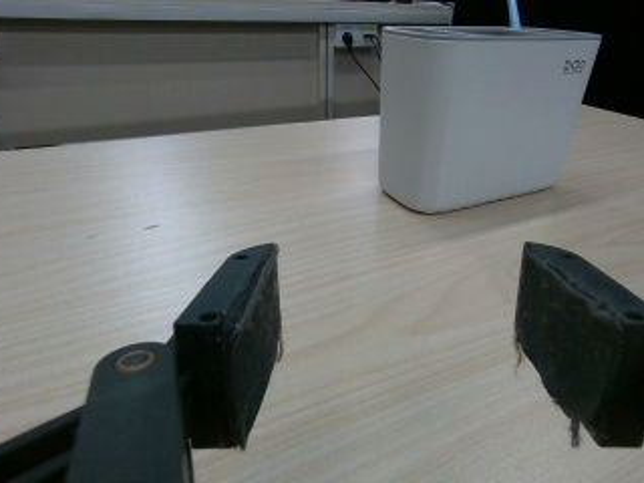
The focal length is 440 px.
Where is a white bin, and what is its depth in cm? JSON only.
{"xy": [486, 109], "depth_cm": 27.3}
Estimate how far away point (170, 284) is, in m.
0.22
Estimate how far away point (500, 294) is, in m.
0.23
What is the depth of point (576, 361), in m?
0.08
